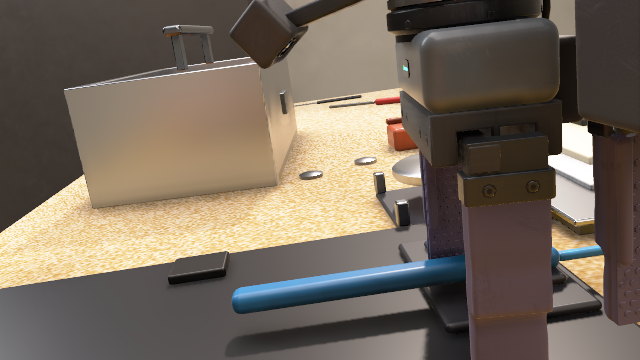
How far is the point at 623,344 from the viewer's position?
256mm

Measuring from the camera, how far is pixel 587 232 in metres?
0.398

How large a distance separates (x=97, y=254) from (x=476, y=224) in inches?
15.59

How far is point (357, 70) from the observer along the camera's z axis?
2.900m

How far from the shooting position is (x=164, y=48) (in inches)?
70.69

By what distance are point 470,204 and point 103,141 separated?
53.7 cm

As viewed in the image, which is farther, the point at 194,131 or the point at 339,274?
the point at 194,131

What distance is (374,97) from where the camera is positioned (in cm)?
134.9

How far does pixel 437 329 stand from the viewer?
0.290 m

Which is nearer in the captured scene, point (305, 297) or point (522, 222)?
point (522, 222)

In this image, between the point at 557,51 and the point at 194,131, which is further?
the point at 194,131

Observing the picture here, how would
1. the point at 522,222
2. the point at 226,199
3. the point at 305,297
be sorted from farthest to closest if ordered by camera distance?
the point at 226,199 → the point at 305,297 → the point at 522,222

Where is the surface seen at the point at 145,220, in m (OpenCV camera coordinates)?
(-0.180, 0.042, 0.590)

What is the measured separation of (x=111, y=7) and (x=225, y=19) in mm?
347

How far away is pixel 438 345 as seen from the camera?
276 millimetres

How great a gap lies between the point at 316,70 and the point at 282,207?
238.8 centimetres

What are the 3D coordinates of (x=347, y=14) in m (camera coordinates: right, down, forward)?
(0.136, -0.820, 2.831)

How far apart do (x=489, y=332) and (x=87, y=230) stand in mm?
474

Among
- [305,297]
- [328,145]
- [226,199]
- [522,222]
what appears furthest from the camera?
[328,145]

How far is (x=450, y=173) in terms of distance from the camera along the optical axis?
0.311m

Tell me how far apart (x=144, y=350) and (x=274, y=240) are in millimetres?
181

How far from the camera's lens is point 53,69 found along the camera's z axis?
1784mm

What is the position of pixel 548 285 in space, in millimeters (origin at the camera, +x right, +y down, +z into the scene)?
(83, 38, 208)
